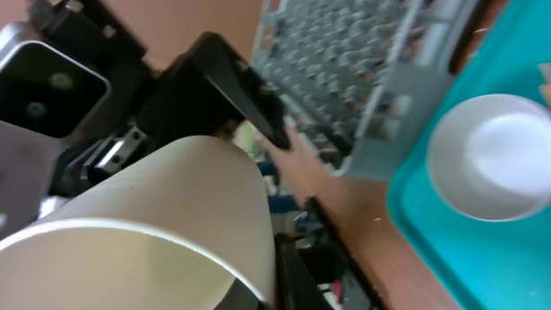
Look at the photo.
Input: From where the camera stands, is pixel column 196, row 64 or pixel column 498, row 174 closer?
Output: pixel column 196, row 64
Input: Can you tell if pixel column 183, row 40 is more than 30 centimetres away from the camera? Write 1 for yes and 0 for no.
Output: 1
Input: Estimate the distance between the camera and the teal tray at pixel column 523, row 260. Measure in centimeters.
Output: approx. 27.8 centimetres
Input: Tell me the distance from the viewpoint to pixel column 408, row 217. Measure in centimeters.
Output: approx. 39.7 centimetres
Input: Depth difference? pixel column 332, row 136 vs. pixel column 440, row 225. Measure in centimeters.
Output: approx. 13.7 centimetres
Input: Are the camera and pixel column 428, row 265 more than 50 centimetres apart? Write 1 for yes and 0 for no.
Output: 0
